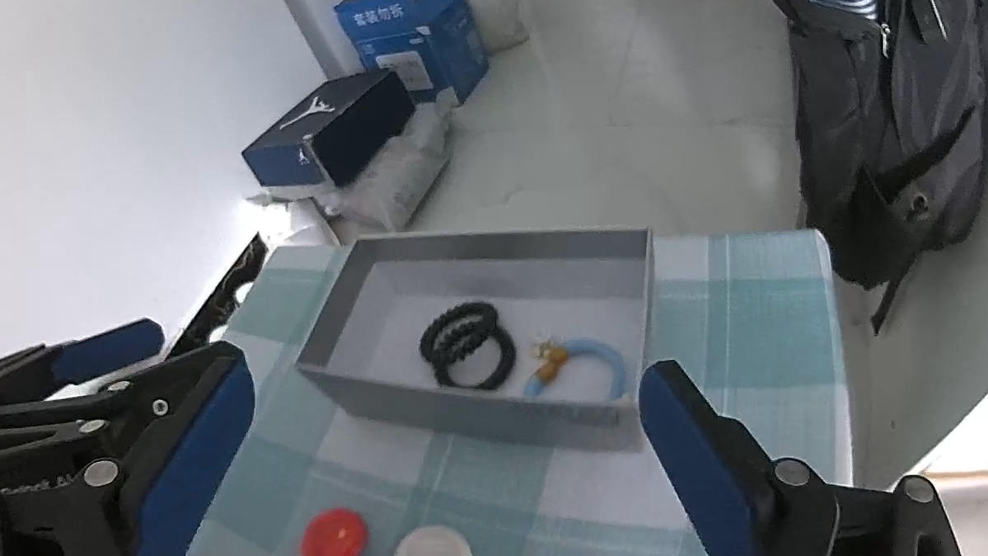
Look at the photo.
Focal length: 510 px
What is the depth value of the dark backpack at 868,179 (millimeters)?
295 mm

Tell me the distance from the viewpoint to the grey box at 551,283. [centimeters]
29.6 cm

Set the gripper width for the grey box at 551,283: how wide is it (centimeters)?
11.3 cm

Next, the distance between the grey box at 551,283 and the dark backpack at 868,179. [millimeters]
273 mm

